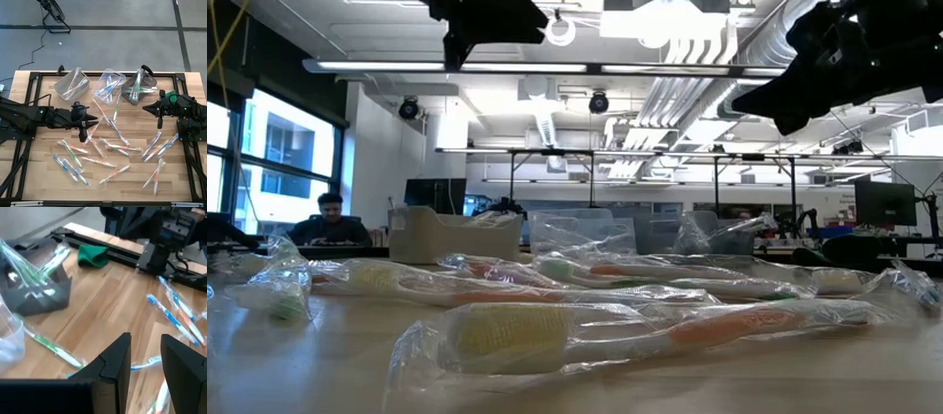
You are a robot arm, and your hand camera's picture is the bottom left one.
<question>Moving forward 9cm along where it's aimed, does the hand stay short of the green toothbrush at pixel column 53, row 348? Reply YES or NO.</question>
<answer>YES</answer>
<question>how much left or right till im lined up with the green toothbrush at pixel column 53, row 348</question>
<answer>0.151m to the left</answer>
